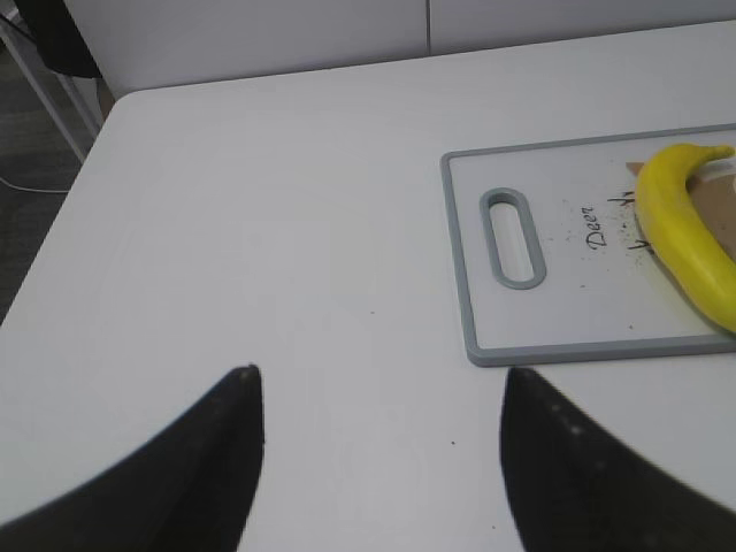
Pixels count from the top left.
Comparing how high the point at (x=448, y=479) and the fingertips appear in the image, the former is lower.
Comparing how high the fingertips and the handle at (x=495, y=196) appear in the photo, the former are lower.
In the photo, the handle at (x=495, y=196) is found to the right of the gripper.
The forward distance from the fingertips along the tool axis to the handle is 14.9 inches.
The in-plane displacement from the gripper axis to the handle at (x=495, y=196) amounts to 4.0 inches right and 1.9 inches down.
